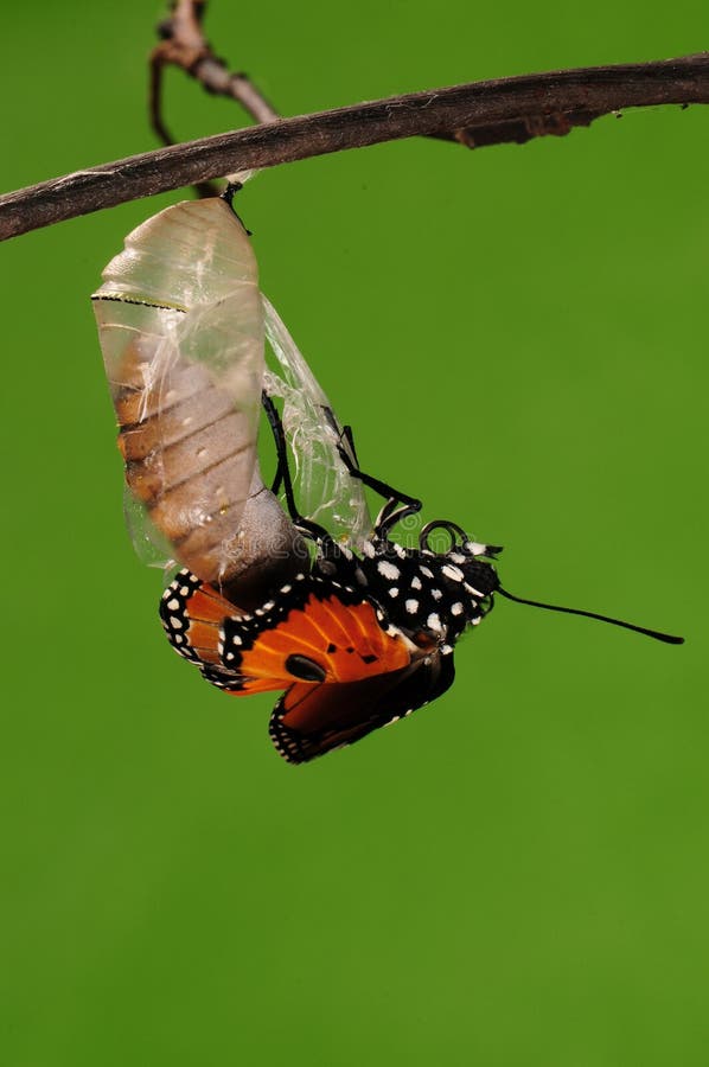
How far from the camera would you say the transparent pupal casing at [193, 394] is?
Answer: It's roughly 10cm from the lens.
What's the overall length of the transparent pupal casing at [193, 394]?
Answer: 2cm.
